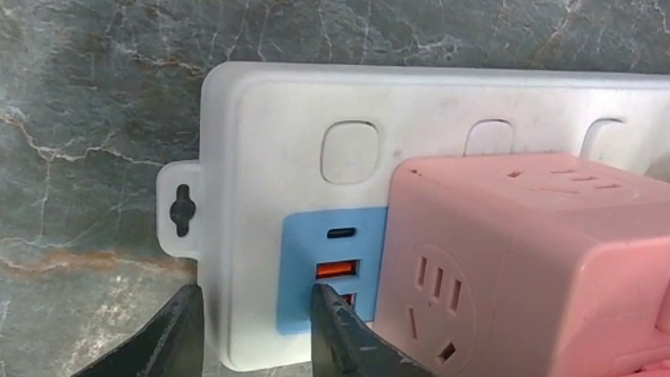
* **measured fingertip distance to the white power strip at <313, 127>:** 4.8 centimeters
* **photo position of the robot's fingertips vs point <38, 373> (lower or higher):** higher
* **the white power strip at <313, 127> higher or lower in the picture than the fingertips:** higher
